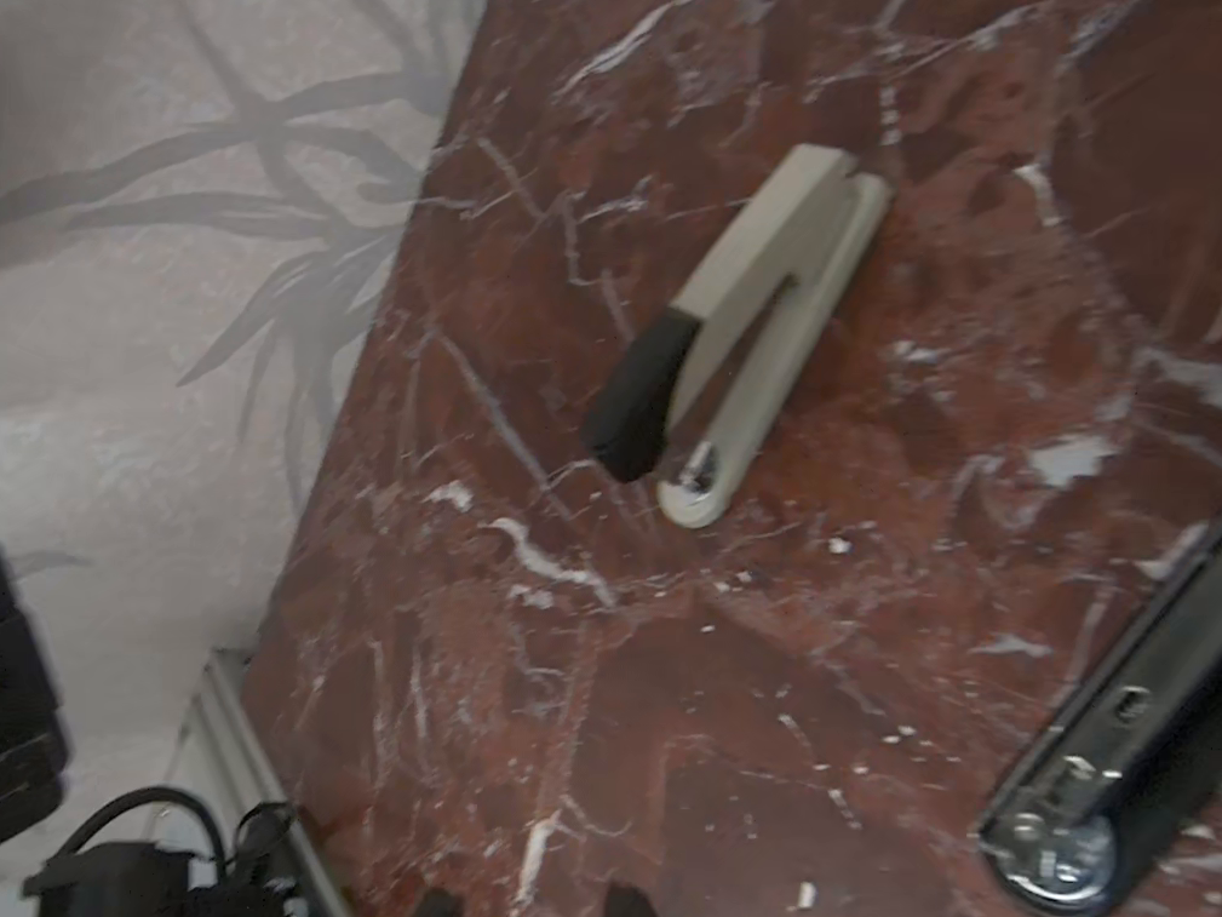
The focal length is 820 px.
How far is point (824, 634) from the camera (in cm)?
30.0
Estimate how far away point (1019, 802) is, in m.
0.21
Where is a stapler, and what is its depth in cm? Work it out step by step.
Pixel: (780, 265)
Opposite edges: (651, 471), (826, 148)
Apparent size = sqrt((826 - 651)**2 + (471 - 148)**2) = 367 px
True size ~ 13.6 cm
Depth = focal length * true size / apparent size = 820 * 13.6 / 367 = 30.4 cm
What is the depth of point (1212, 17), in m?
0.25
